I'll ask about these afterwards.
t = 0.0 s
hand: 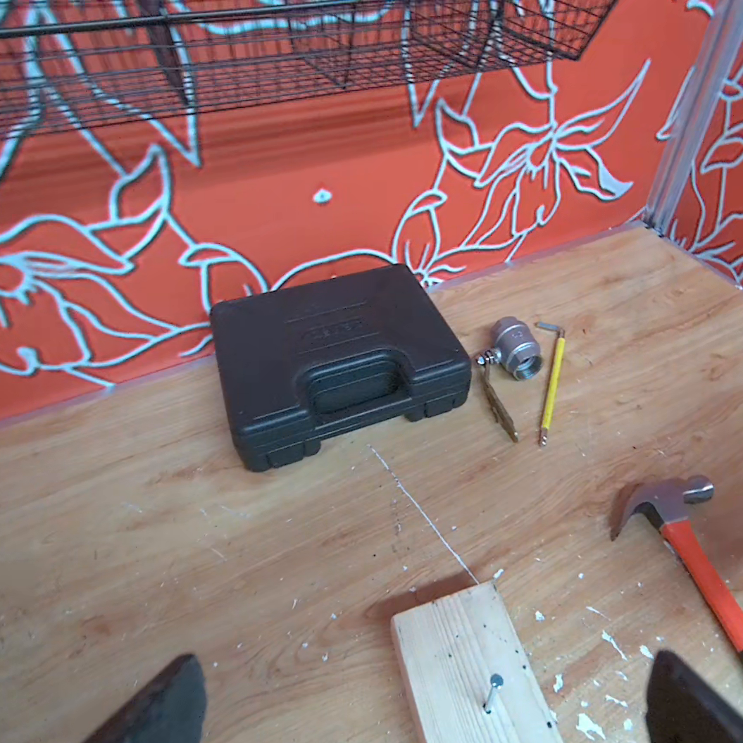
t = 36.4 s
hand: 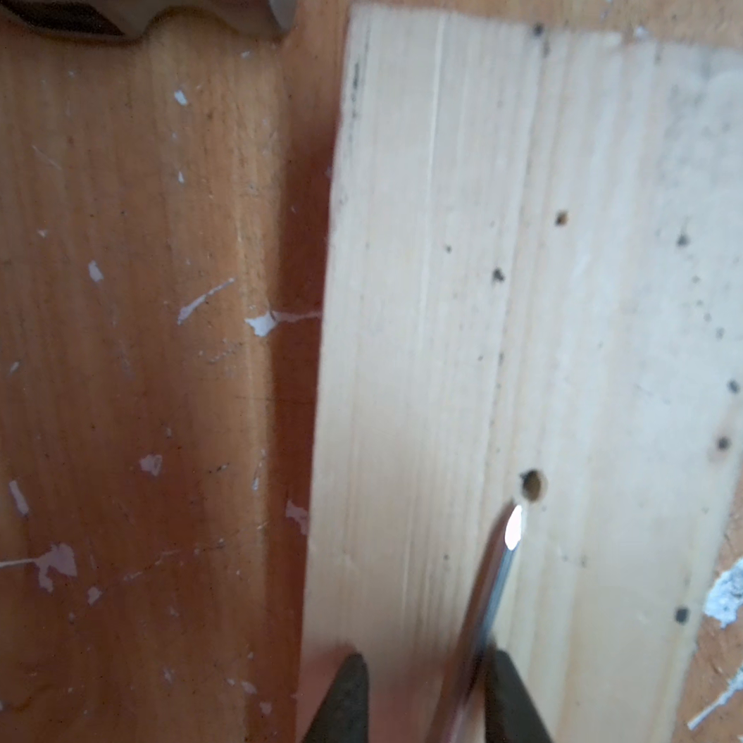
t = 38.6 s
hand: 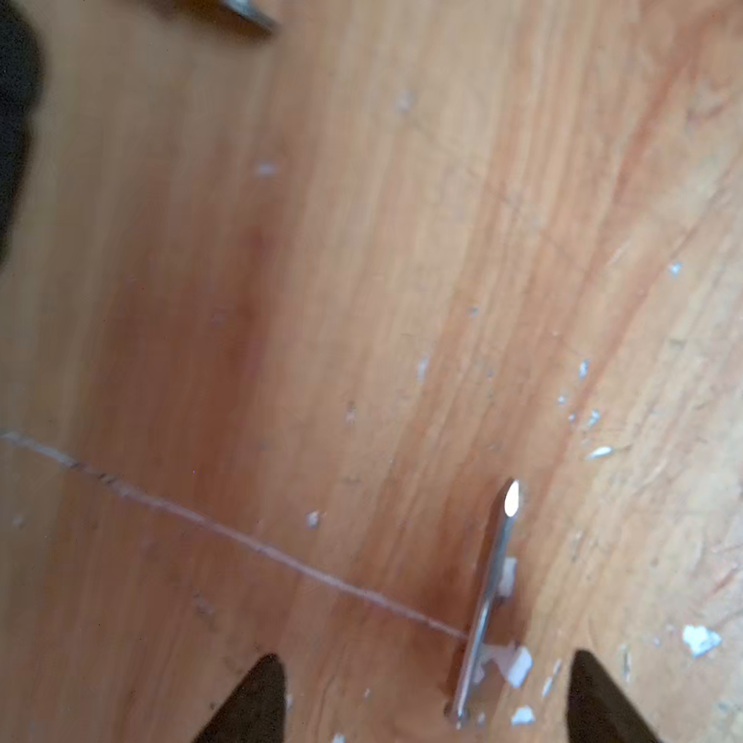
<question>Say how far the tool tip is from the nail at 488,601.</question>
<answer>27 mm</answer>
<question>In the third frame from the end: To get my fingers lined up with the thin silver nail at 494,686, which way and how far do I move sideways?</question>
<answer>Right: 38 mm</answer>
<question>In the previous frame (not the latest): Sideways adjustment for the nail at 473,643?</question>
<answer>Right: 9 mm</answer>
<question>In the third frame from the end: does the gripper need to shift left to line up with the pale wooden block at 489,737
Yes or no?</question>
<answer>No</answer>
